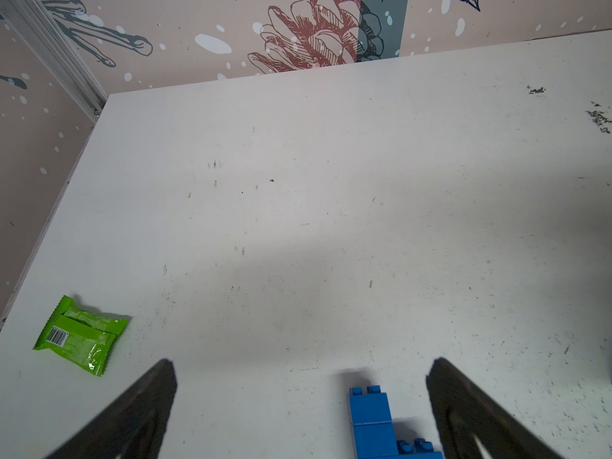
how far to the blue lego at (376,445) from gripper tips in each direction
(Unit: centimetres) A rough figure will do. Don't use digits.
Right by six centimetres; down by fourteen centimetres; forward by four centimetres
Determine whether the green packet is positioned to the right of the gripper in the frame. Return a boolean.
False
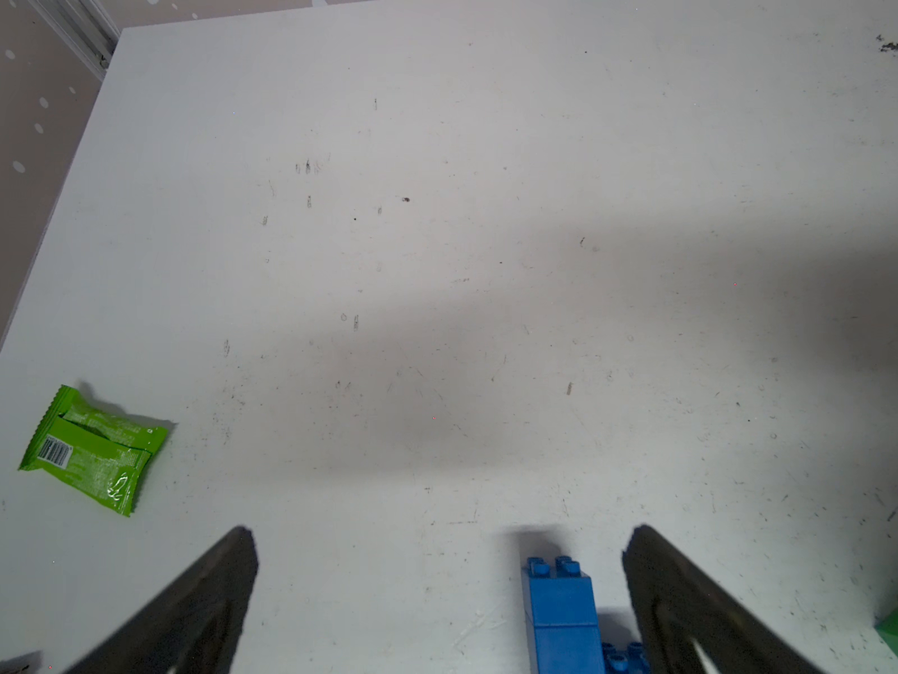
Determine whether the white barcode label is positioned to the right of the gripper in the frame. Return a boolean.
False
